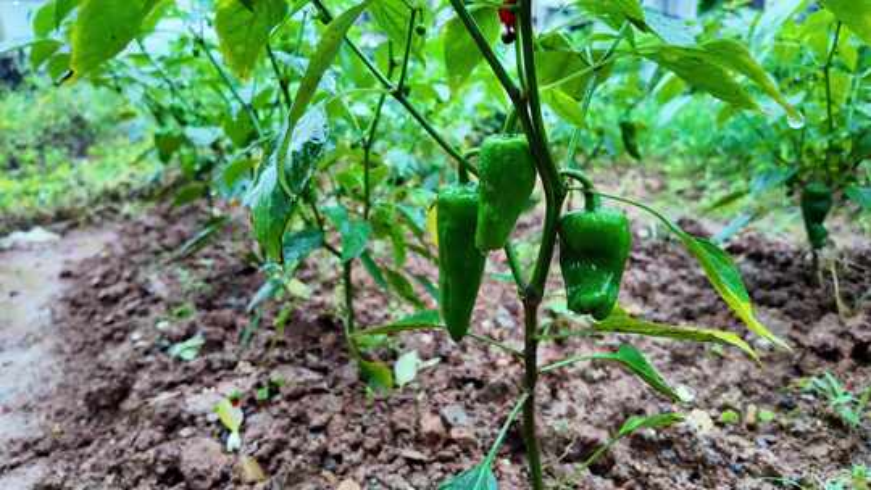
Q1. Estimate the green pepper seen at 458,257's real width, not how big it looks in the image. Give it in millimetres. Digits only.
A1. 28

Q2. Distance between the green pepper seen at 458,257 and the green leaf seen at 720,276 please
Give it in millimetres. Digits only.
A2. 151

Q3. Sanity check: how long is the green pepper seen at 458,257 really? Give it in millimetres. Digits only.
A3. 92

Q4. The length of the green leaf seen at 720,276 is what? Give it in millimetres. Digits only.
A4. 124

